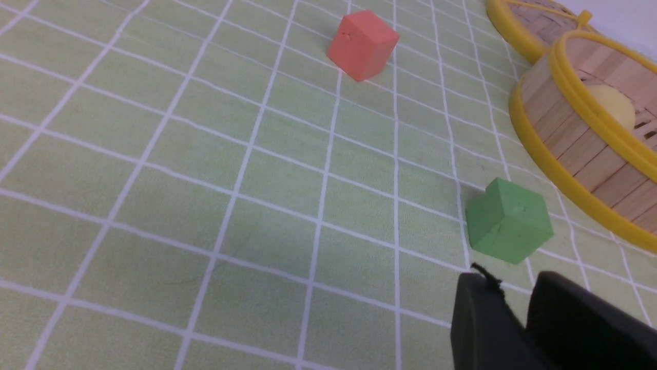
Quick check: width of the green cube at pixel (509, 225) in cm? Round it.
5
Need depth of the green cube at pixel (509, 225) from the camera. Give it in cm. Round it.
28
